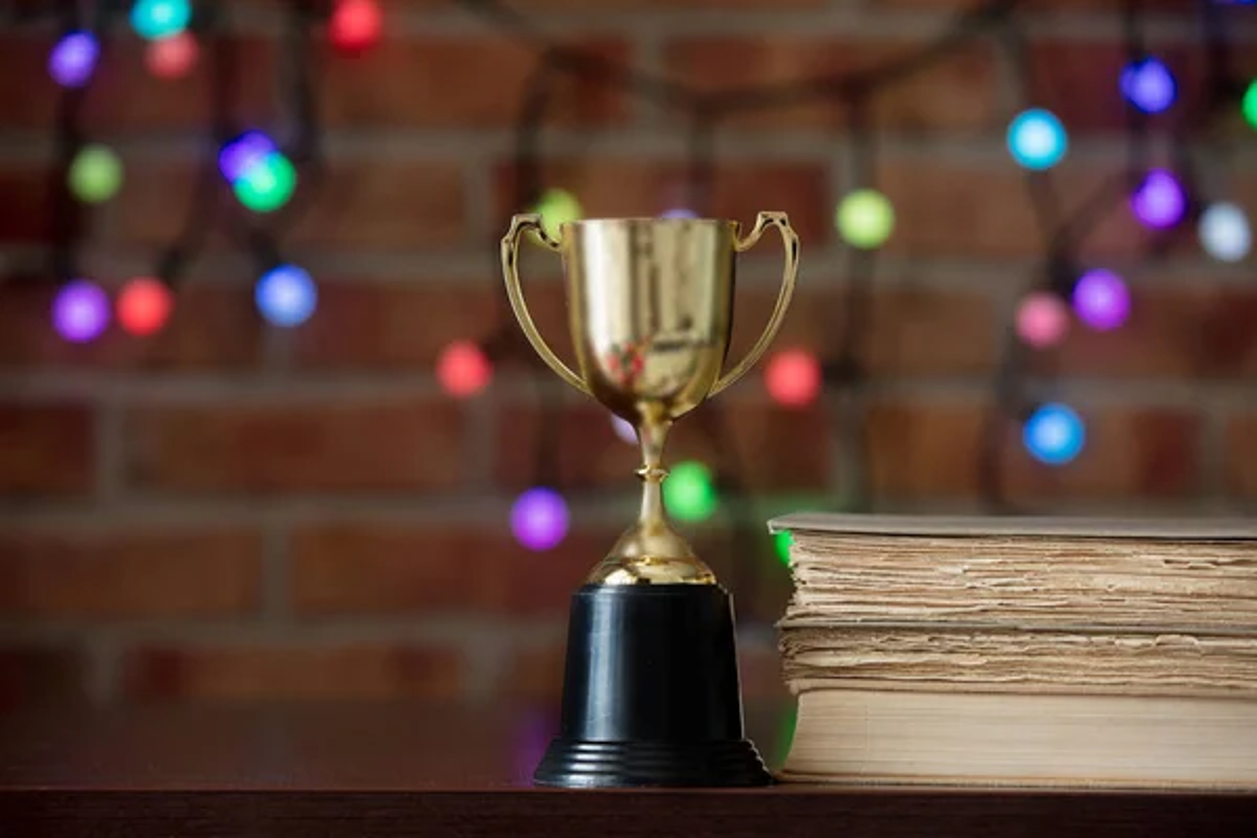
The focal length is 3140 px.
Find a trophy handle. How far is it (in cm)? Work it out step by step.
Location: (782, 296)
Endpoints: (717, 392), (784, 214)
Apparent span = √((784 − 717)² + (392 − 214)²) = 190 px
Actual span ≈ 6.2 cm
Depth = focal length × actual span ÷ apparent span = 3140 × 6.2 ÷ 190 = 102.5 cm
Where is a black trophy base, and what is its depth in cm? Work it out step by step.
Location: (652, 692)
Endpoints: (650, 585), (652, 784)
Apparent span = √((652 − 650)² + (784 − 585)²) = 199 px
Actual span ≈ 6.2 cm
Depth = focal length × actual span ÷ apparent span = 3140 × 6.2 ÷ 199 = 97.8 cm
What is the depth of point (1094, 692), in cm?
96.8
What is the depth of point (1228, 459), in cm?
148.9
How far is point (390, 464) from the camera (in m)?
1.49
